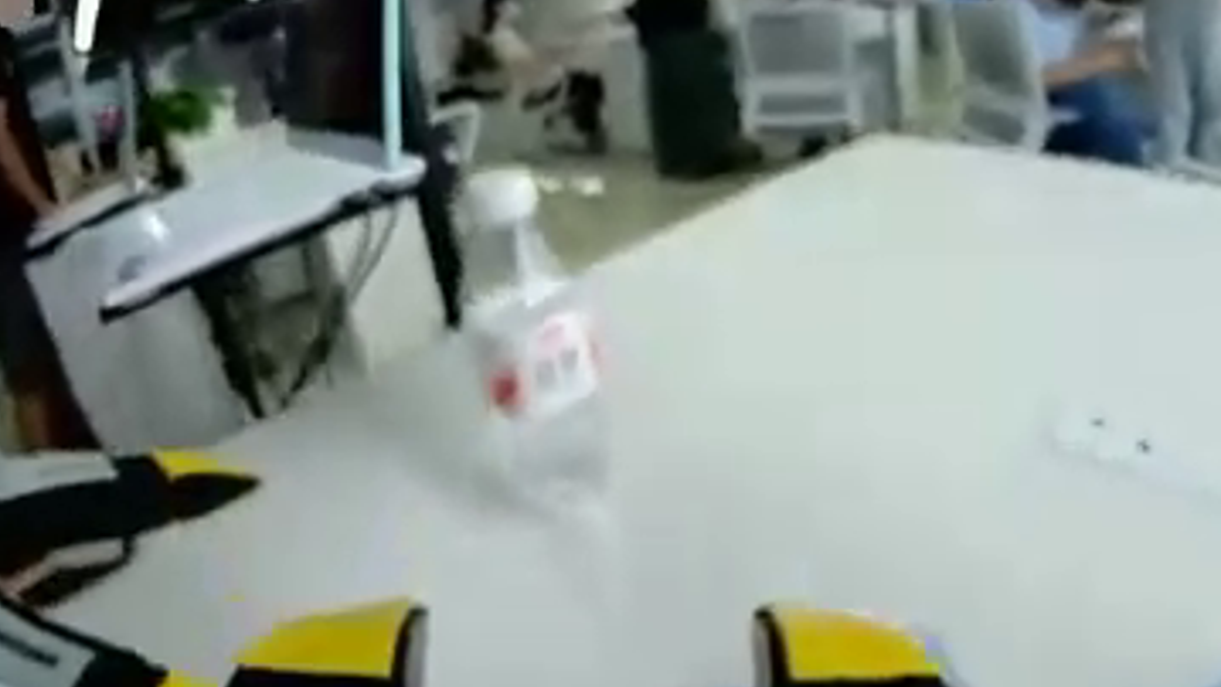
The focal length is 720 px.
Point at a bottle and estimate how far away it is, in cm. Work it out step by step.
Pixel: (532, 331)
Edge pixels: (474, 348), (591, 324)
Span in the image = sqrt((591 - 474)^2 + (348 - 324)^2) = 119 px
Actual span: about 5.7 cm
Distance from the camera = focal length * actual span / span in the image = 720 * 5.7 / 119 = 34.5 cm
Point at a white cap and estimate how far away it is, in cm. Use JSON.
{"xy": [501, 195], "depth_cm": 31.9}
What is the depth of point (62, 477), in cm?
21.2
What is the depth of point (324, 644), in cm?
8.6
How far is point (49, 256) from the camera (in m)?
1.335
